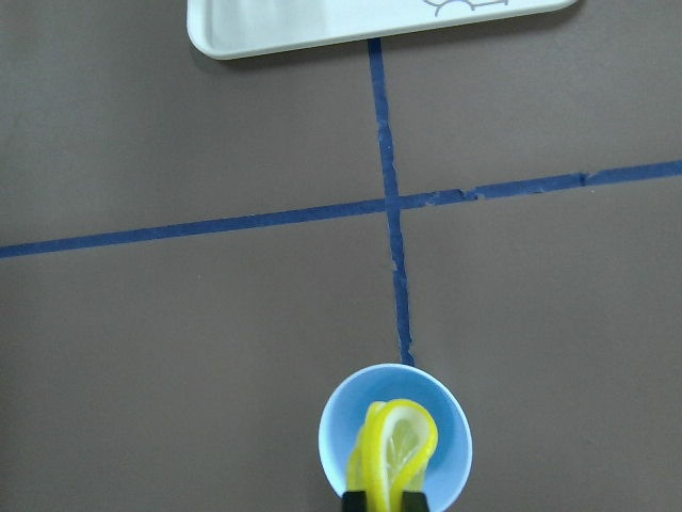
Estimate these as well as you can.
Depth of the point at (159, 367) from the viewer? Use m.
about 0.366 m

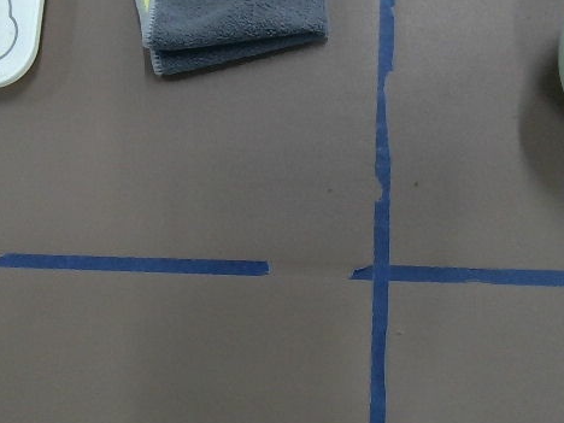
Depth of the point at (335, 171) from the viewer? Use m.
about 0.367 m

